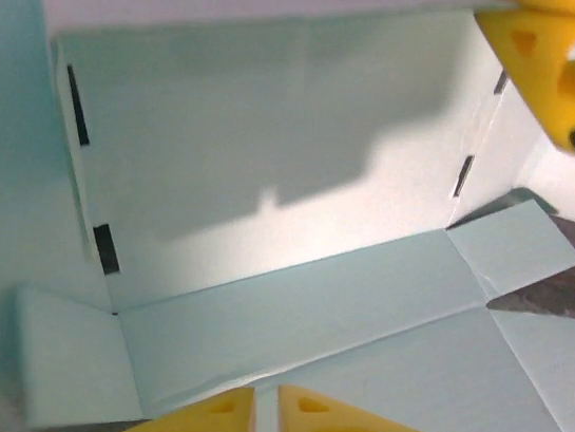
Measured at the fingertips, my distance to the paper box at (264, 158) is 7.4 centimeters.
